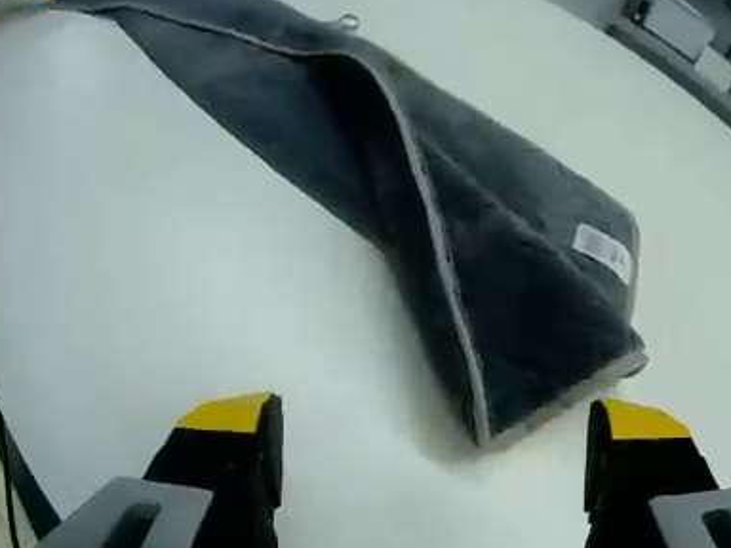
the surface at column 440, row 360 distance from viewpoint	182mm
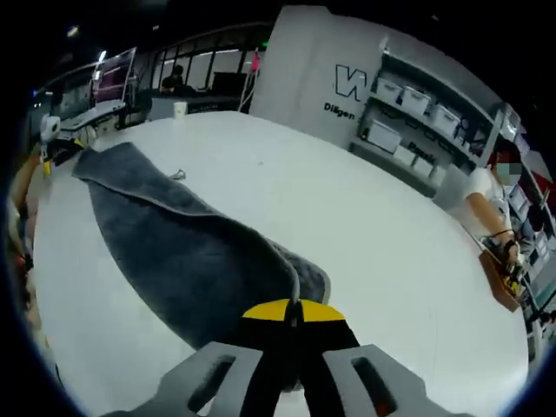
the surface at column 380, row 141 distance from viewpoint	1812mm
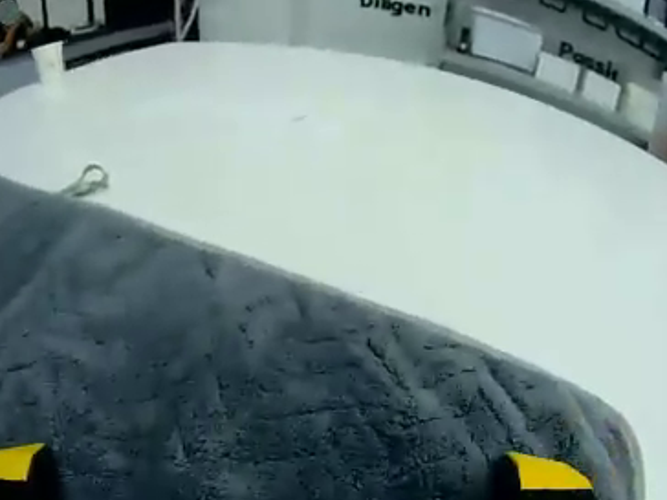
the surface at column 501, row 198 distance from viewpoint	287mm
